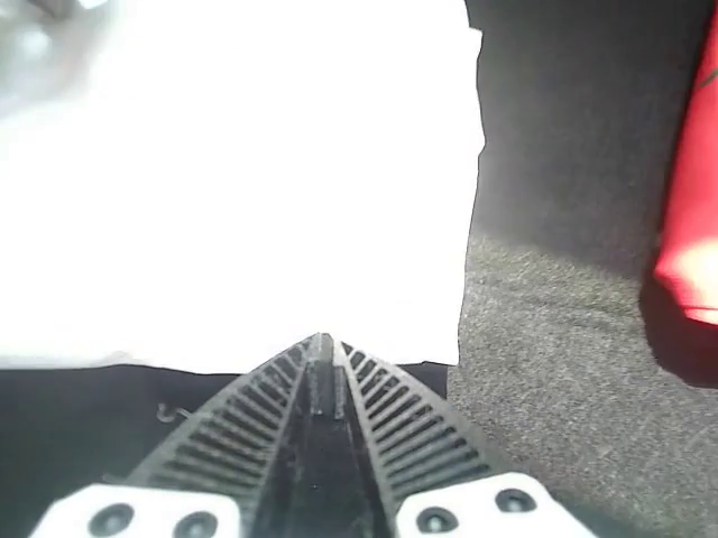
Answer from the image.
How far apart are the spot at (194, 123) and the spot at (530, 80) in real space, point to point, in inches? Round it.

5 inches

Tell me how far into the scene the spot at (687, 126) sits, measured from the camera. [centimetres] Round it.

20 centimetres

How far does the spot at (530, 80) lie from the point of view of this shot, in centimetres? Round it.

21 centimetres

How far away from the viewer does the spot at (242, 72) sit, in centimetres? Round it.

19 centimetres

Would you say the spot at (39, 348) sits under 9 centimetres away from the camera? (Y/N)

N

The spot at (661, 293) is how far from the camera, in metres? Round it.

0.20 metres

